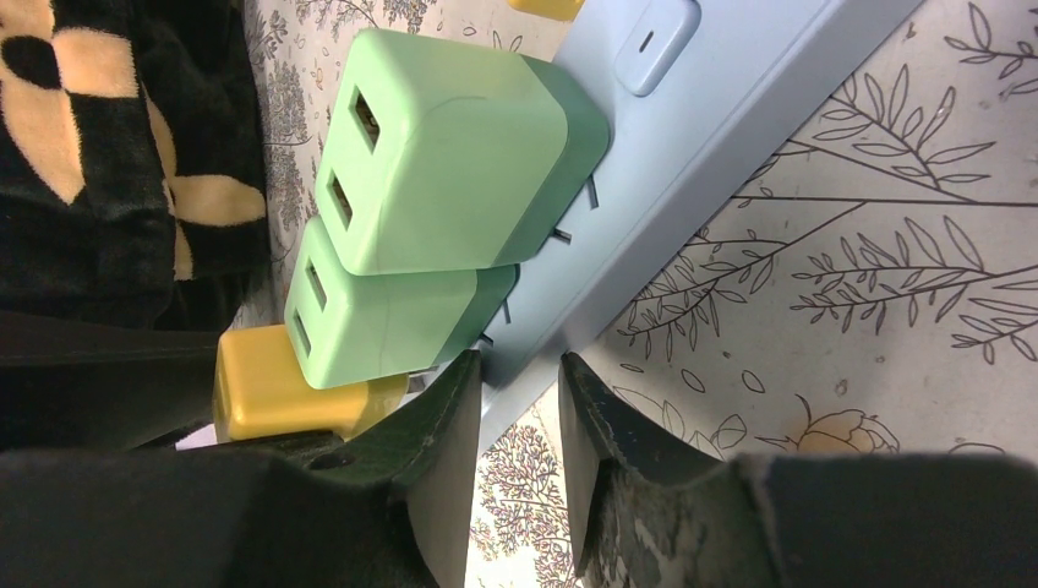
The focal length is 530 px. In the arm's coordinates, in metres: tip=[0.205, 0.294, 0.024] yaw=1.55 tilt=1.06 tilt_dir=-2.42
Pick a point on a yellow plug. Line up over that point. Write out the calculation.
Yellow plug: at (268, 404)
Going straight down, the gripper lands at: (521, 365)
Offset right in the image: about -0.019 m
Offset up in the image: about -0.002 m
Image right, in the arm's axes = (cos(yaw), sin(yaw)) = (cos(1.55), sin(1.55)) = (0.021, 1.000)
Image up, in the arm's axes = (-sin(yaw), cos(yaw)) = (-1.000, 0.021)
Move = offset right * image right + offset up * image up = -0.019 * (0.021, 1.000) + (-0.002) * (-1.000, 0.021) = (0.002, -0.019) m
Target = tip + move = (0.205, 0.294) + (0.002, -0.019) = (0.207, 0.275) m
Distance to move = sqrt(0.002^2 + (-0.019)^2) = 0.019 m
Lined up already (within 0.02 m)? 0.019 < 0.02, so yes
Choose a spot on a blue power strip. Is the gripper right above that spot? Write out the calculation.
Blue power strip: at (737, 86)
Going straight down, the gripper lands at: (521, 365)
Offset right in the image: about 0.065 m
Offset up in the image: about 0.062 m
Image right, in the arm's axes = (cos(yaw), sin(yaw)) = (cos(1.55), sin(1.55)) = (0.021, 1.000)
Image up, in the arm's axes = (-sin(yaw), cos(yaw)) = (-1.000, 0.021)
Move = offset right * image right + offset up * image up = 0.065 * (0.021, 1.000) + 0.062 * (-1.000, 0.021) = (-0.061, 0.066) m
Target = tip + move = (0.205, 0.294) + (-0.061, 0.066) = (0.144, 0.360) m
Distance to move = sqrt((-0.061)^2 + 0.066^2) = 0.090 m
Lined up (within 0.02 m)? 0.090 >= 0.02, so no
